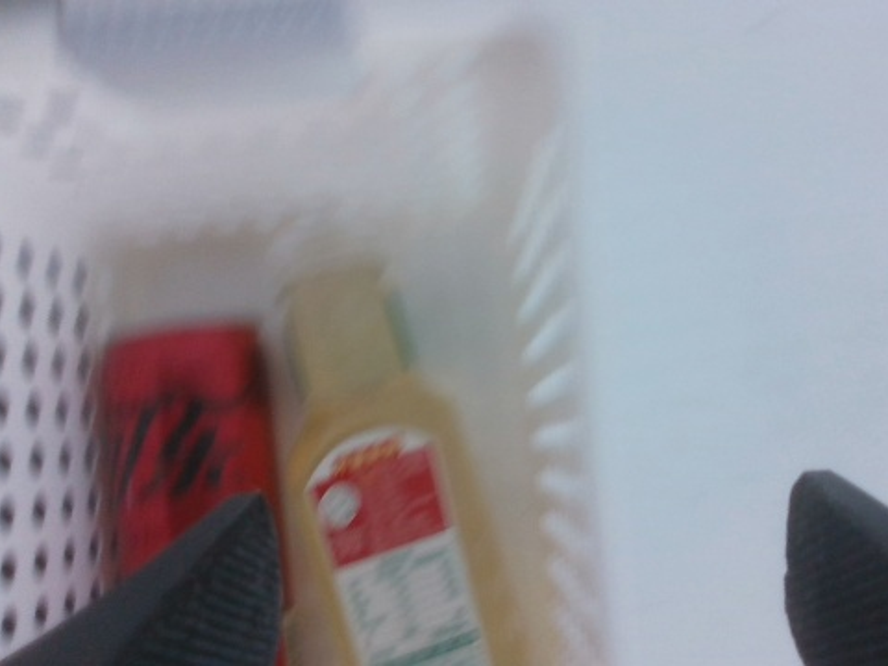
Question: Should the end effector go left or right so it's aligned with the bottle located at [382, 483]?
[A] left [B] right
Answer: [A] left

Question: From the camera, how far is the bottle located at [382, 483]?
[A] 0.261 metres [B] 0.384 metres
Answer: [A] 0.261 metres

